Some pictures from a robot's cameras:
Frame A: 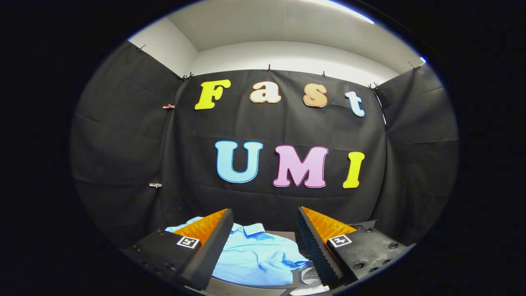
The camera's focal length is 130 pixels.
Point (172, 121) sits 871 millimeters from the camera.
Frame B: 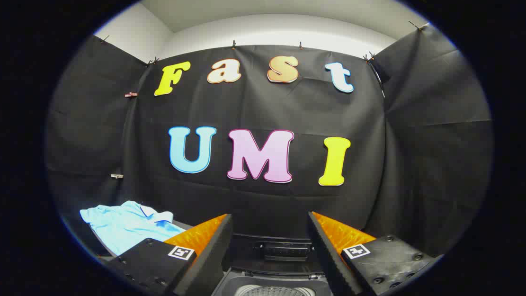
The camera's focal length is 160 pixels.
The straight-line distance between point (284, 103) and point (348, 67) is 634 millimeters.
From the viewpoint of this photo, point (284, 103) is 855 millimeters away.
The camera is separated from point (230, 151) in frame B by 848 millimeters.
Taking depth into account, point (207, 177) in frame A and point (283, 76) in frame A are 1080 millimeters apart.
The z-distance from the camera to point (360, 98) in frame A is 910 millimeters.
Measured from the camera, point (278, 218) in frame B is 789 millimeters away.
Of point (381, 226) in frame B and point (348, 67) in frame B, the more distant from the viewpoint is point (348, 67) in frame B.
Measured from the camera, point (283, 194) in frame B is 801 millimeters away.
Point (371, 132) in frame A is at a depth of 870 millimeters.
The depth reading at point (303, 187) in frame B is 798 millimeters.
